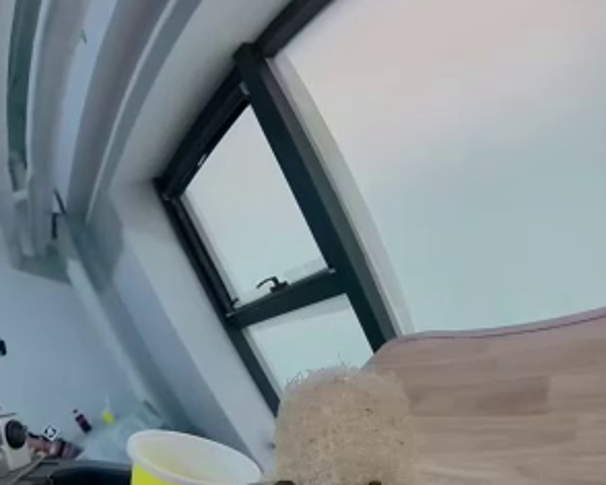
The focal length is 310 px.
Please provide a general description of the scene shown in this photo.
The photo shows a tilted view of an indoor space with large, dark-framed windows and pale walls. A rough, beige, fibrous object and a round container with a white rim appear along the lower edge, beside a surface with a wood-like finish. Several small items are visible in the lower left corner.
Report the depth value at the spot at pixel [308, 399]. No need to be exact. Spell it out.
eleven centimetres
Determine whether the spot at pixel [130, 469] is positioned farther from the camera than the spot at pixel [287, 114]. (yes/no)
no
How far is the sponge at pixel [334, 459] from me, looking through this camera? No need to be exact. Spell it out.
nine centimetres
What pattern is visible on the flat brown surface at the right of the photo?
A wood-grain plank pattern.
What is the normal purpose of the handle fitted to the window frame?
It is normally used to open, close and secure the window.
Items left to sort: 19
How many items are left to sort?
There are 19 items left to sort.
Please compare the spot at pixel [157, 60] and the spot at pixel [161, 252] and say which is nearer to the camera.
the spot at pixel [157, 60]
